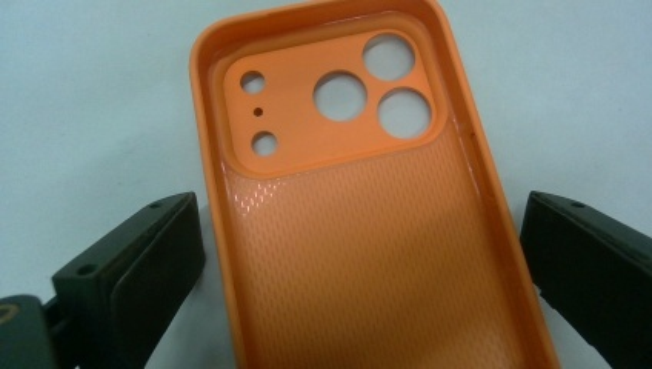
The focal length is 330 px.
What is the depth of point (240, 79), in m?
0.104
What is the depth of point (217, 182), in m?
0.091
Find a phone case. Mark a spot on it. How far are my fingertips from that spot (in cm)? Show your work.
Where the fingertips would meet: at (355, 206), depth ≈ 11.4 cm
Phone case: at (362, 200), depth ≈ 9.8 cm
Ahead = object depth - fingertip depth = 9.8 - 11.4 = -1.6 cm
Right of the fingertips ≈ 0.1 cm
Down from the fingertips ≈ -0.3 cm
Distance = sqrt(ahead^2 + right^2 + down^2) = sqrt((-1.6)^2 + 0.1^2 + (-0.3)^2) = 1.6 cm
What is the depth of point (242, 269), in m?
0.094
